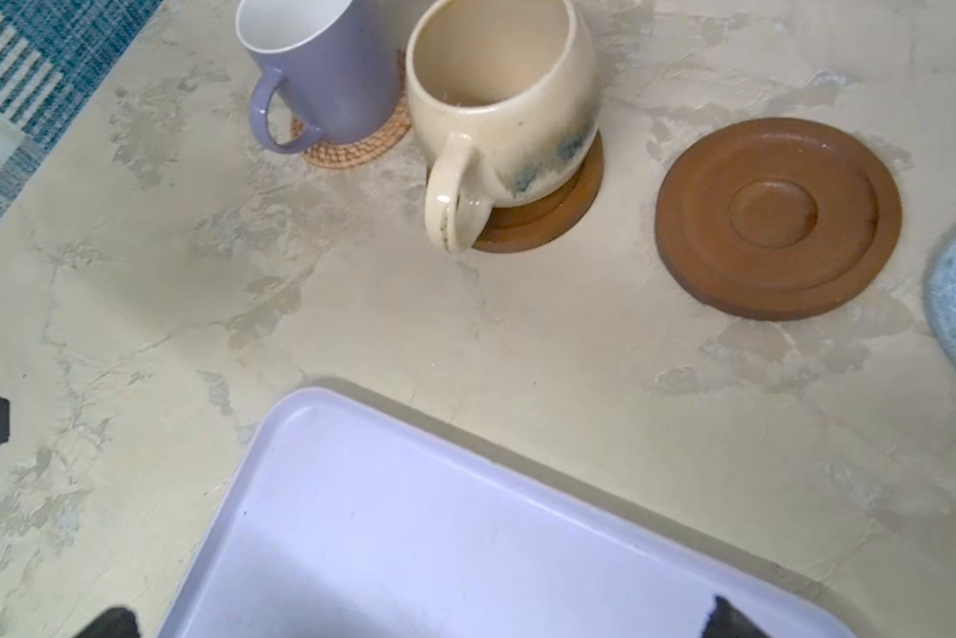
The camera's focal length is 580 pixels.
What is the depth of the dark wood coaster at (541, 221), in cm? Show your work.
Actual size: about 8.2 cm
Edge pixels: (486, 252), (604, 167)
Apparent size = sqrt((604 - 486)^2 + (252 - 167)^2) = 145 px
Distance = focal length * actual size / apparent size = 580 * 8.2 / 145 = 32.8 cm
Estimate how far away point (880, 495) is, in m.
0.243
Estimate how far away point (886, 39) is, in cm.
32.2
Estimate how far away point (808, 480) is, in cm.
25.3
